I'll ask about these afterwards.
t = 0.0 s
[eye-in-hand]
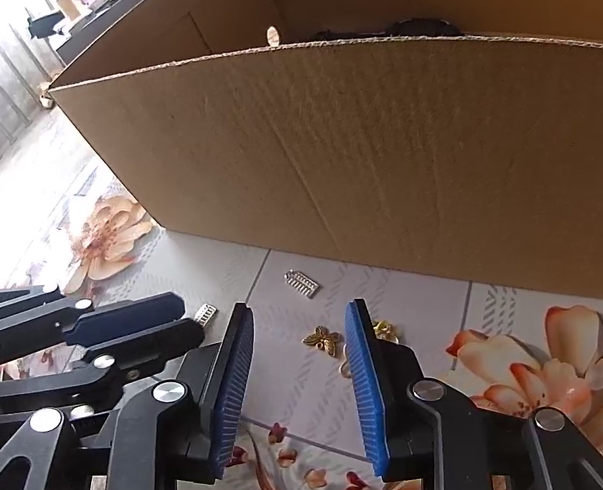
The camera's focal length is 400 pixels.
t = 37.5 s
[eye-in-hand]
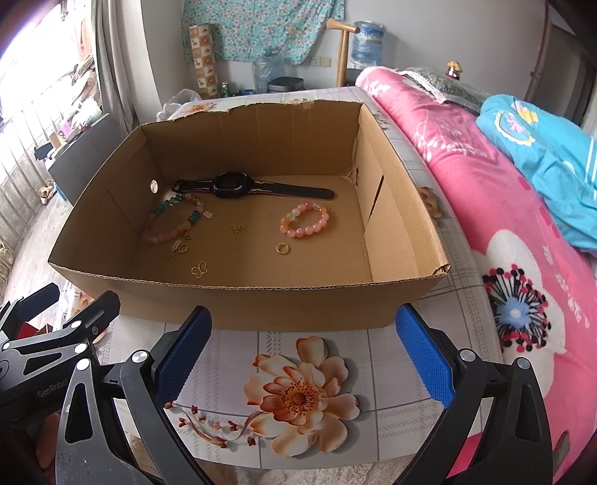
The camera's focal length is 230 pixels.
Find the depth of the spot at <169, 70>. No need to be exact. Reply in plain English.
The z-distance from the camera to the spot at <169, 70> is 117 cm.
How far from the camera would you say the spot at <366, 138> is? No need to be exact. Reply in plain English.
In this image, the depth of the spot at <366, 138> is roughly 22 cm.
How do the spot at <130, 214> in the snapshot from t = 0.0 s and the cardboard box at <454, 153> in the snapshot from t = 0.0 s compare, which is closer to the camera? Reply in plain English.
Depth-wise, of the spot at <130, 214> in the snapshot from t = 0.0 s and the cardboard box at <454, 153> in the snapshot from t = 0.0 s, the nearer is the cardboard box at <454, 153> in the snapshot from t = 0.0 s.
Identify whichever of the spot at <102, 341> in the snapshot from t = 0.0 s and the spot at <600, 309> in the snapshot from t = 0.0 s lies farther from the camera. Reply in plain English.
For the spot at <102, 341> in the snapshot from t = 0.0 s versus the spot at <600, 309> in the snapshot from t = 0.0 s, the deeper object is the spot at <102, 341> in the snapshot from t = 0.0 s.
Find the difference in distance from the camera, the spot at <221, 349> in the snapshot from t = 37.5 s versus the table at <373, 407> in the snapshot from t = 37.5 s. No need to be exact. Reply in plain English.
Along the viewing axis, the spot at <221, 349> in the snapshot from t = 37.5 s lies beyond the table at <373, 407> in the snapshot from t = 37.5 s by 3 cm.
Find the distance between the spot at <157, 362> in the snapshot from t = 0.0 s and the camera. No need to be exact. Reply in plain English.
In camera coordinates, the spot at <157, 362> in the snapshot from t = 0.0 s has a depth of 16 cm.
